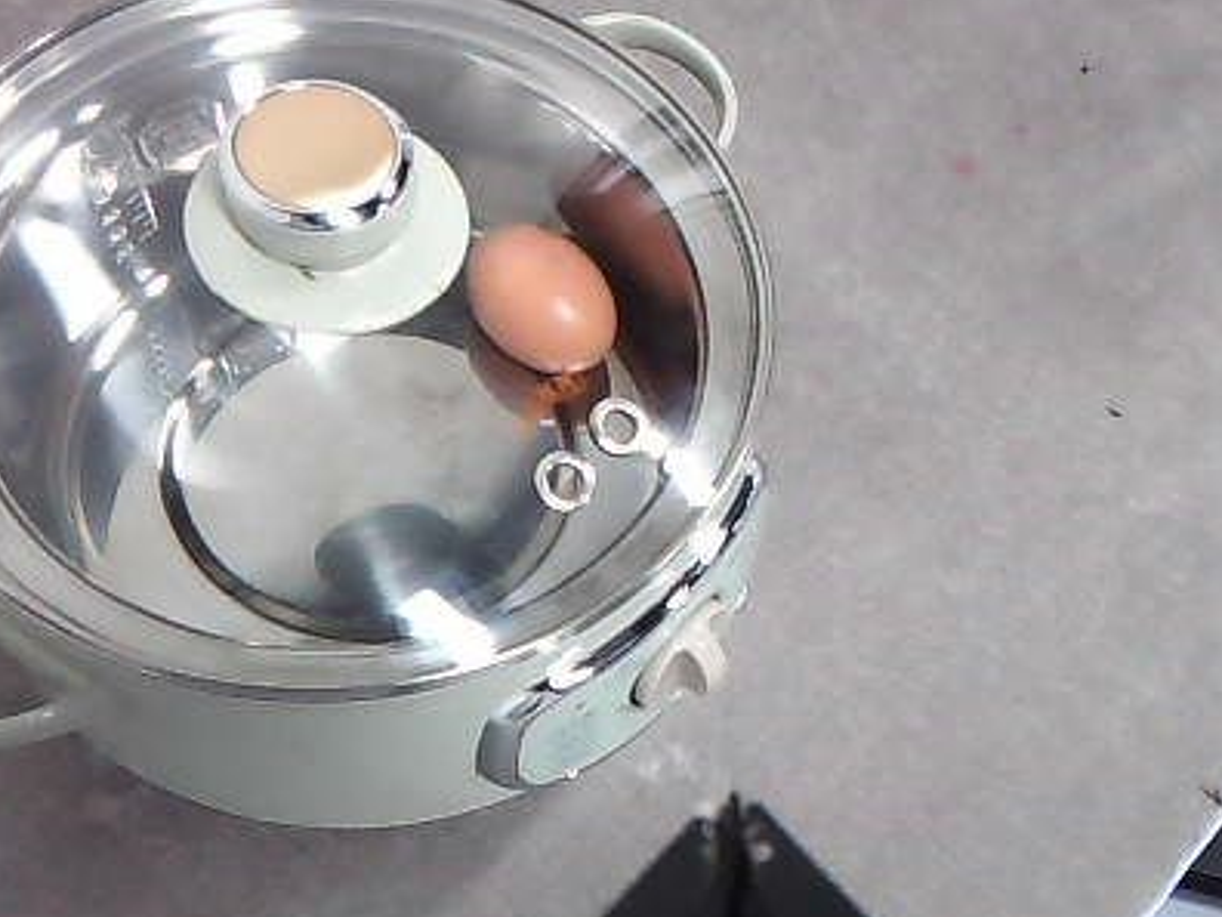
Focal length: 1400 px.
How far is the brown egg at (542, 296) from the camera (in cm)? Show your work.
Actual span ≈ 4.1 cm
Edges: (496, 342), (586, 253)
Apparent span = √((586 - 496)² + (342 - 253)²) = 127 px
Distance from the camera = focal length × actual span / apparent span = 1400 × 4.1 / 127 = 45.2 cm
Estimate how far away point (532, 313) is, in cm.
44.4
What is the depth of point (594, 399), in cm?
46.3
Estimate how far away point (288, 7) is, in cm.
42.6
